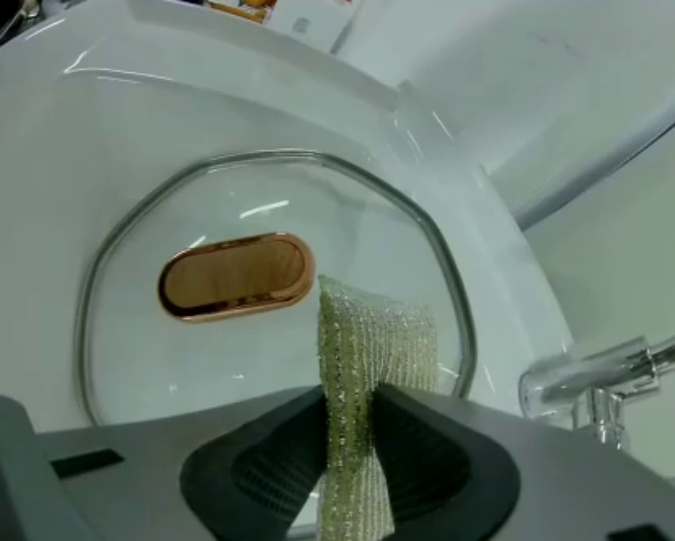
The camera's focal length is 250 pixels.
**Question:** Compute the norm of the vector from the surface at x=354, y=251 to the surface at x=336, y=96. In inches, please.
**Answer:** 8.8

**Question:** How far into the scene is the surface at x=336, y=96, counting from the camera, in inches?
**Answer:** 11.7

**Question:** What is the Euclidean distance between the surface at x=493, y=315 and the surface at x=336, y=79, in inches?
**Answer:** 15.4

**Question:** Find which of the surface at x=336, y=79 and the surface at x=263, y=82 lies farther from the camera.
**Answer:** surface at x=336, y=79

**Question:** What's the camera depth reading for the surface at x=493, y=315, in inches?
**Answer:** 8.1

